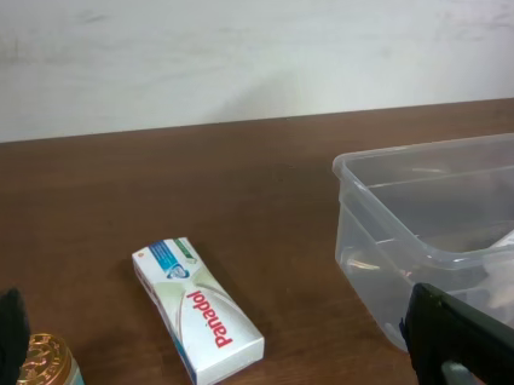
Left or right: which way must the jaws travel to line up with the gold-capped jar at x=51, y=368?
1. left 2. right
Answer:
1
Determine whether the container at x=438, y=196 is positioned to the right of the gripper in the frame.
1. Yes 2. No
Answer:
1
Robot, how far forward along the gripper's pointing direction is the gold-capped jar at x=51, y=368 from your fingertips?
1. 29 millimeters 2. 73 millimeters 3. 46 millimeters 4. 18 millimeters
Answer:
2
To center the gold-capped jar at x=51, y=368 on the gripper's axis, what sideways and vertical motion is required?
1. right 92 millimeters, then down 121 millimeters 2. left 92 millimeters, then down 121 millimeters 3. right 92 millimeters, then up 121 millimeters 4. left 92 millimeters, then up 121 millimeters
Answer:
2
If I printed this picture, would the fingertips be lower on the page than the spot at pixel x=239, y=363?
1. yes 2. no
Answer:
2
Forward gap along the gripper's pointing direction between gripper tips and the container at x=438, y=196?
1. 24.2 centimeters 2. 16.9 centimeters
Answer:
1
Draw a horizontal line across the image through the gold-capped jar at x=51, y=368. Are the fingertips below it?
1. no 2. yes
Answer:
1
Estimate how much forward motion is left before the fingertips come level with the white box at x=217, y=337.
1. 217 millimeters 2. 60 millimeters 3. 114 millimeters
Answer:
3
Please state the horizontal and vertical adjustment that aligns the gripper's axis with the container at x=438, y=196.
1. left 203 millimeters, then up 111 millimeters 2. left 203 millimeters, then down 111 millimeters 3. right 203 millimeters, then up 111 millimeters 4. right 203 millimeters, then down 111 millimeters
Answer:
4
